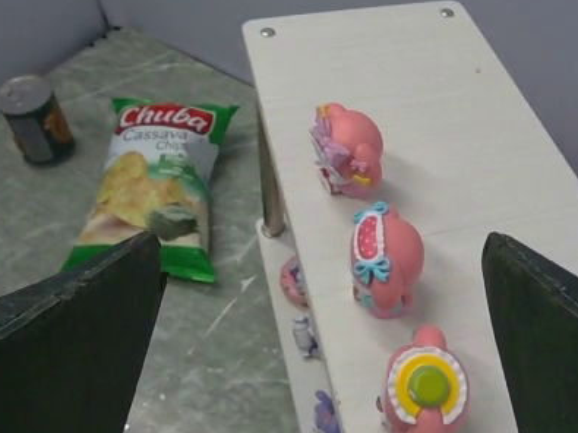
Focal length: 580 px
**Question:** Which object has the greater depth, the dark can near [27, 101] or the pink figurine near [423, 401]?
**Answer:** the dark can

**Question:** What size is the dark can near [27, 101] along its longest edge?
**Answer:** 12.2 cm

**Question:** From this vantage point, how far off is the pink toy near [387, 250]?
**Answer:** 28.3 cm

